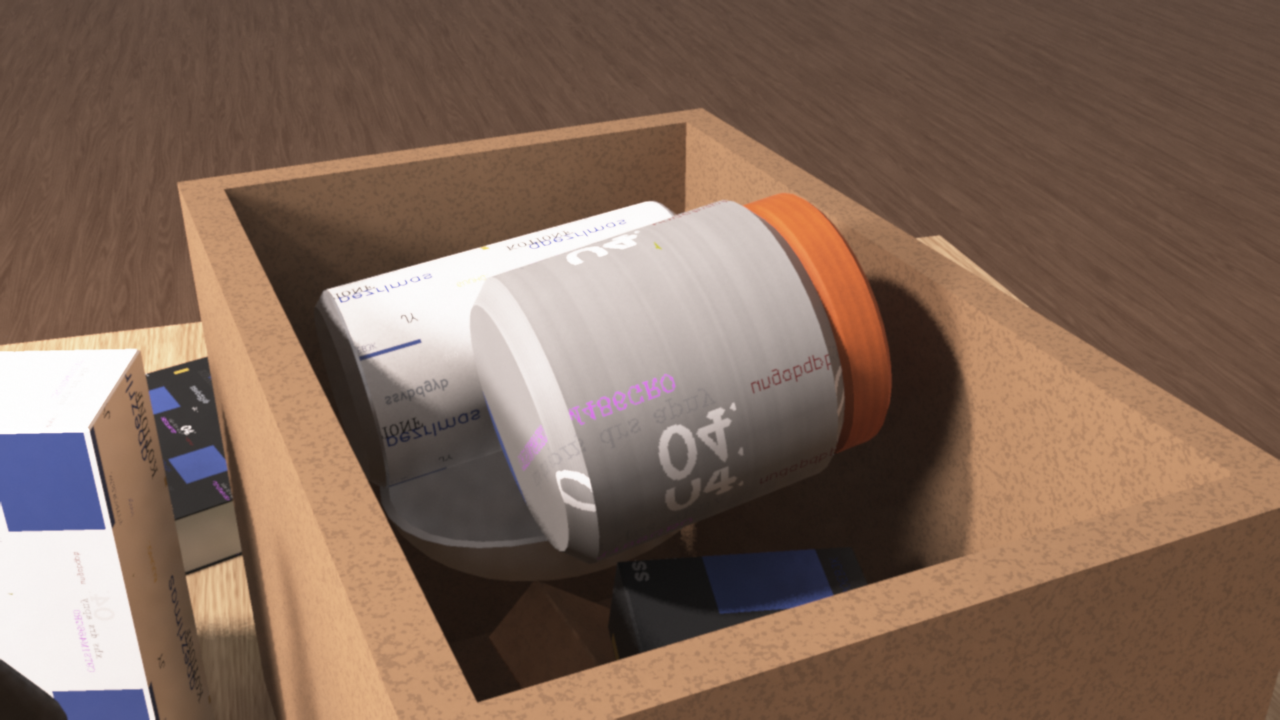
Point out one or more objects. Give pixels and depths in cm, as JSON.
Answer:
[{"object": "jar", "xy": [679, 369], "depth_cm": 33.2}]

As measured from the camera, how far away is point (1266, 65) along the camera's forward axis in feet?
12.097

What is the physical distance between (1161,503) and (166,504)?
1.099 ft

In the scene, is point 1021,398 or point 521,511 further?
point 521,511

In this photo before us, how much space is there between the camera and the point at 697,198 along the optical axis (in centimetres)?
51.6

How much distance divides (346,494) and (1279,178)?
9.898ft

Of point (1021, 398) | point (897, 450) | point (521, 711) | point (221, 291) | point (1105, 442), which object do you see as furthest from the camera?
point (897, 450)

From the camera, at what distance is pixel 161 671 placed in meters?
0.460

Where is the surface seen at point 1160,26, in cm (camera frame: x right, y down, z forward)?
(159.0, -101.9, 407.4)

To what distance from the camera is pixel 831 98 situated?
3427 millimetres

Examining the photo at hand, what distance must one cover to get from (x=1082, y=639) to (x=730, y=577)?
124 millimetres

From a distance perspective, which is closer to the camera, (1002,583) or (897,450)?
(1002,583)

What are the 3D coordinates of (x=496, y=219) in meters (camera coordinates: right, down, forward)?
(-0.053, -0.052, 0.496)

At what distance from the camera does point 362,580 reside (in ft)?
0.850

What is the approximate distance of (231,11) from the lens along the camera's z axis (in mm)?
4282

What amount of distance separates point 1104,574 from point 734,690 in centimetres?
8.3

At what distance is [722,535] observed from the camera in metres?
0.558

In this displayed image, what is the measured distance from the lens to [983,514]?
38.2cm
